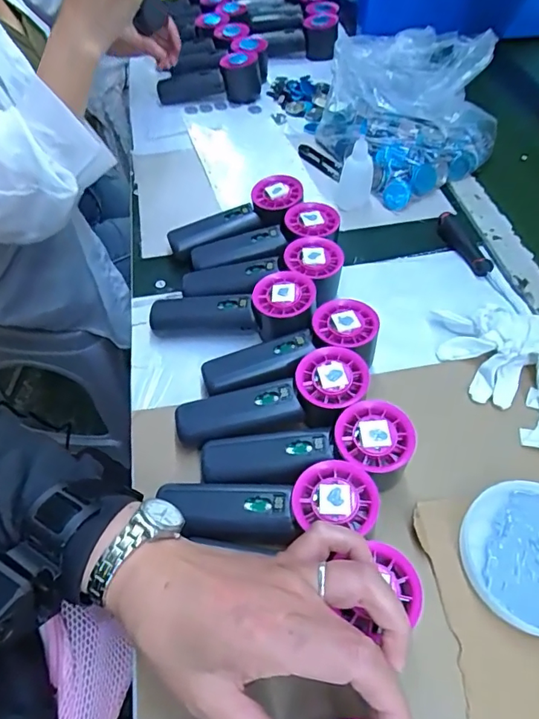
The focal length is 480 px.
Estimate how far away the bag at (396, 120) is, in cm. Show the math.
Edges: (400, 31), (400, 211)
Actual size ≈ 23.9 cm
Size in the image = 211 − 31 = 180 px
Depth = focal length × actual size ÷ size in the image = 480 × 23.9 ÷ 180 = 63.7 cm
